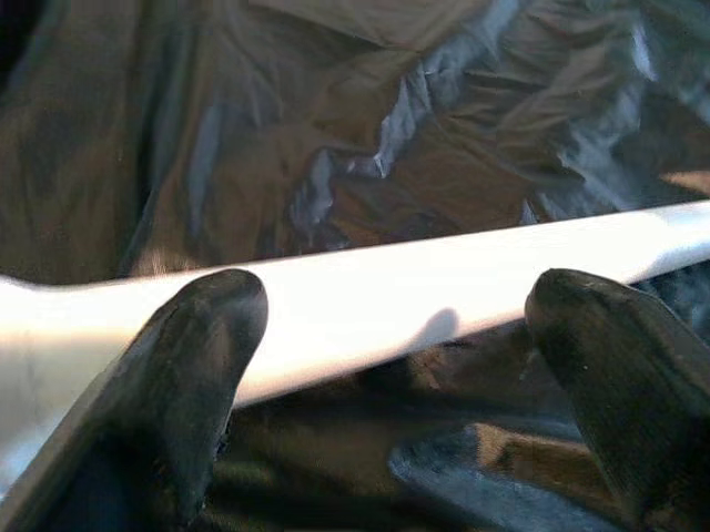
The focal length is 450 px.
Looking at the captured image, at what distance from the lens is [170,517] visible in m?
0.065

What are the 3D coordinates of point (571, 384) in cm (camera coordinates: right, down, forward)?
(4.1, 2.3, 8.6)

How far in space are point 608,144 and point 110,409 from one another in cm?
31.2

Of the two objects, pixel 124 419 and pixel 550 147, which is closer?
pixel 124 419

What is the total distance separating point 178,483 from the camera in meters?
0.066

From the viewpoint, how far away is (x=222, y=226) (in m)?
0.170

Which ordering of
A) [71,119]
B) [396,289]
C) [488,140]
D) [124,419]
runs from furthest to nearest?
1. [488,140]
2. [71,119]
3. [396,289]
4. [124,419]

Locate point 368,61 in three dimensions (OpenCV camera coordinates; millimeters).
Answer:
(6, -127, 285)

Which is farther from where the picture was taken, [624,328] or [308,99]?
[308,99]

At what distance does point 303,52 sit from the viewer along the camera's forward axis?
0.274m

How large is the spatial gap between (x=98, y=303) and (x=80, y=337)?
0.010 metres

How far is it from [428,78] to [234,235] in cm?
18.8

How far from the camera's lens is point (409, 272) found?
14.2 cm

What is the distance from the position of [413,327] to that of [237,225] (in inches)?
3.16

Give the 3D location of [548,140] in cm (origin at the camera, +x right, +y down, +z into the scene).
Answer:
(11.4, -7.4, 27.2)

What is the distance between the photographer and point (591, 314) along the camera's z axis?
80 mm

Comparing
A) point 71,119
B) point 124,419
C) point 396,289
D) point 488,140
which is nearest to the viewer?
point 124,419

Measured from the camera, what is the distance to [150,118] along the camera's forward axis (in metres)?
0.200

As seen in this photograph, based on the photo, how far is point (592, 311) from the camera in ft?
0.262

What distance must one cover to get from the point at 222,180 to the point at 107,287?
80 mm

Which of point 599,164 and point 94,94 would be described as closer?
point 94,94

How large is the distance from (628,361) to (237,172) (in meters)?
0.159

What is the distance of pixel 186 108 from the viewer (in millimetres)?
210
